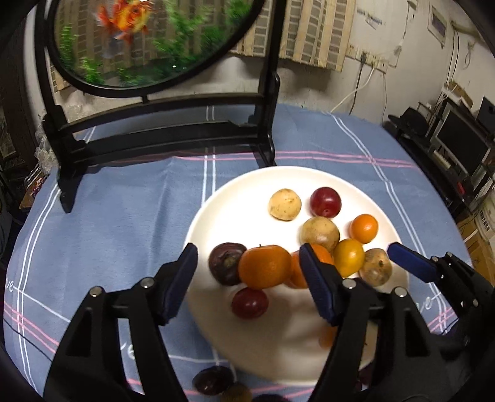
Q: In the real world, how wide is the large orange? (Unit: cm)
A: 4.2 centimeters
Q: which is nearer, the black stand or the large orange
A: the large orange
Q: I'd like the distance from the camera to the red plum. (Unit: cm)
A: 13.7 centimeters
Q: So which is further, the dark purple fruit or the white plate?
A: the white plate
